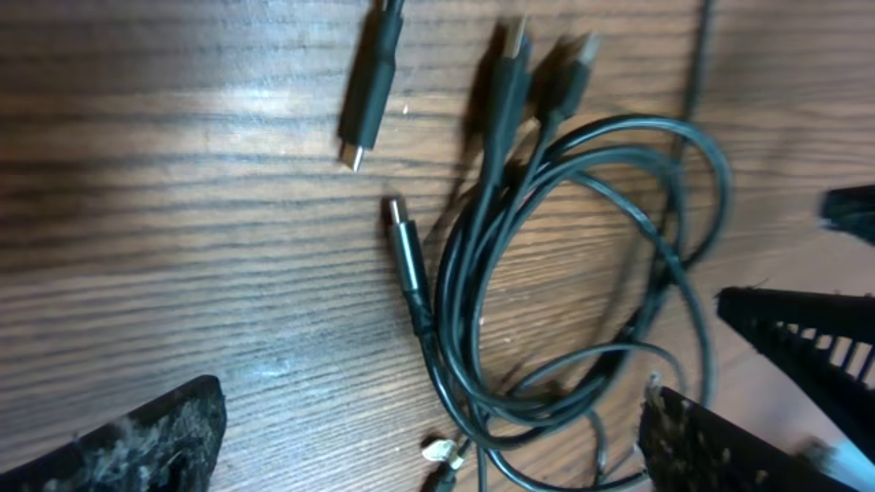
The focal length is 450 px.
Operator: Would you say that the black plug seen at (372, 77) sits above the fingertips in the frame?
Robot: yes
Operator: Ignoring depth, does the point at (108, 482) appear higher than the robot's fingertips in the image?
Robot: no
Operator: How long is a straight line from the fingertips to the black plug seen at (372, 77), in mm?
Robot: 84 millimeters
